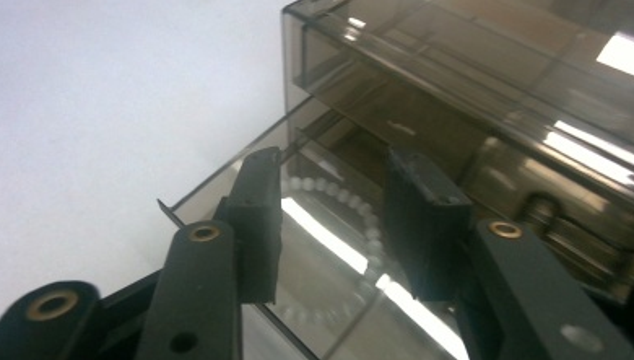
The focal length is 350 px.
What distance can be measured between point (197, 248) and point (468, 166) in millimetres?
84

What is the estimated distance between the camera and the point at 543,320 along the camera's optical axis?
2.06 inches

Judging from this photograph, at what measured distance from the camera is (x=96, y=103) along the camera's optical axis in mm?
238

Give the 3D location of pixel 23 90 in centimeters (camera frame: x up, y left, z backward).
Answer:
(6.3, 20.8, -24.2)

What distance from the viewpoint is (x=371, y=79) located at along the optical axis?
0.381 feet

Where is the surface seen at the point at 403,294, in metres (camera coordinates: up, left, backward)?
(-0.055, -0.042, -0.171)

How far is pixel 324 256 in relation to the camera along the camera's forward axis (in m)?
0.180

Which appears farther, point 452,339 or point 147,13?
point 147,13

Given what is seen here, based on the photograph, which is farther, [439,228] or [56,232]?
[56,232]

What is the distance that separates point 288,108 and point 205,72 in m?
0.073

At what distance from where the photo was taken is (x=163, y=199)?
196mm

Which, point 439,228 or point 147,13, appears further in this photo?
point 147,13

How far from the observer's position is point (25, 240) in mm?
178

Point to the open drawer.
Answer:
(228, 180)

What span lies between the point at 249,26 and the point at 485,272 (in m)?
0.288

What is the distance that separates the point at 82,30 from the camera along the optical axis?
0.287 meters

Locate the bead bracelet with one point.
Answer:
[371,245]

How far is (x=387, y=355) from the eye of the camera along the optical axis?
0.504 feet

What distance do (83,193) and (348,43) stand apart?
6.81 inches
